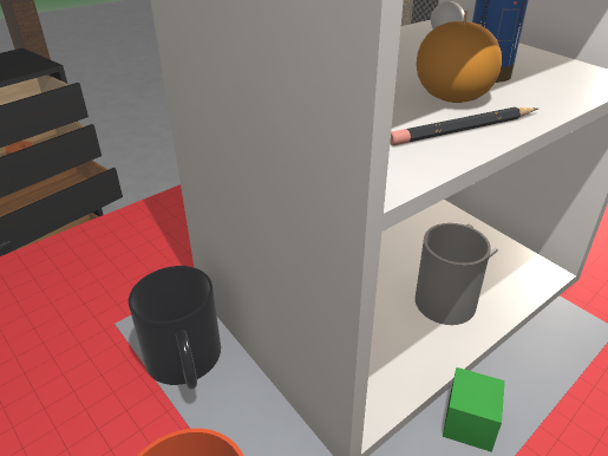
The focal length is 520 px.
By what amount is the mug at (449, 280) deeper than point (184, 33) in mm? Leave out the unit.
135
From where this photo was taken, how far away is the pencil at (457, 124) in mm? Leave out the unit.
383
Depth comparison between point (43, 301) and the block at (475, 409): which is farther?
point (43, 301)
How far from the camera would you say point (202, 329) is in mm? Leave out the unit.
515
distance camera point (60, 102)
Measure in mm. Leave out the unit.
1443
Checking: how far is point (430, 158) from my camera right now in mm? Leave out the unit.
358
What distance separates point (494, 241) from the camera in mm? Leave out the unit.
690
